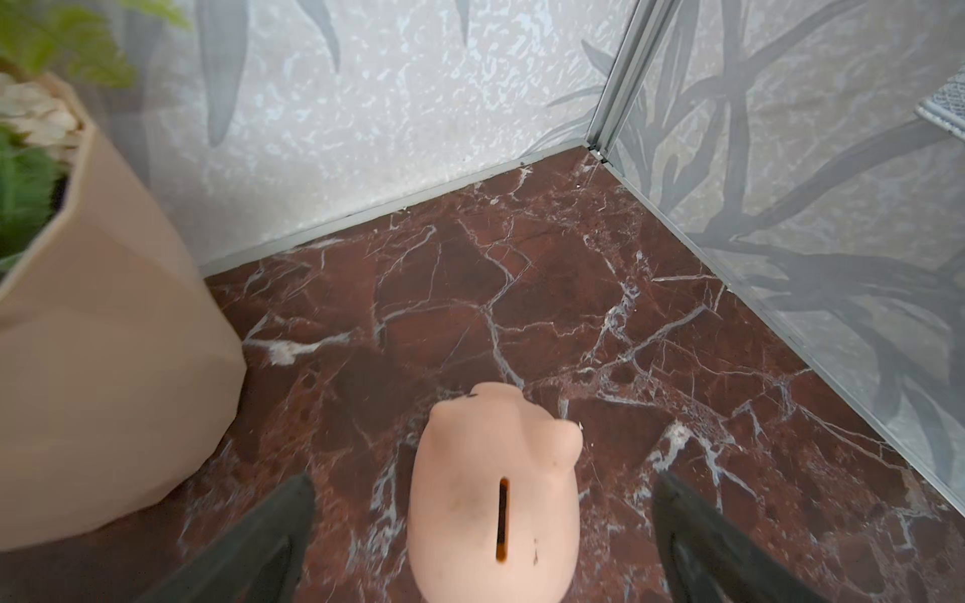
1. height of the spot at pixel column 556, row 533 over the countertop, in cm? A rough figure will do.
10 cm
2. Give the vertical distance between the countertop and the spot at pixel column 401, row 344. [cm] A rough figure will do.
0 cm
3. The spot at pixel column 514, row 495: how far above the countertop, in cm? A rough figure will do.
10 cm
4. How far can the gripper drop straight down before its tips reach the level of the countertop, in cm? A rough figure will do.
18 cm
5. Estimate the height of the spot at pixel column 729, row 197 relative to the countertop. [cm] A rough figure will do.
3 cm
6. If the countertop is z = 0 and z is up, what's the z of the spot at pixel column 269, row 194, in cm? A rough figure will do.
3 cm
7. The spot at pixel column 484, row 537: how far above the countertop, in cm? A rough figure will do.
10 cm
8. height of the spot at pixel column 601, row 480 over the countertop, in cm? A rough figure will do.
0 cm
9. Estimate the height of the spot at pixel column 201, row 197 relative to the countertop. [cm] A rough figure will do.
5 cm
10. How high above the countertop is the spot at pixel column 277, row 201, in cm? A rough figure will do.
2 cm
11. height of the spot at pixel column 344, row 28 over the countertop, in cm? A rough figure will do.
15 cm
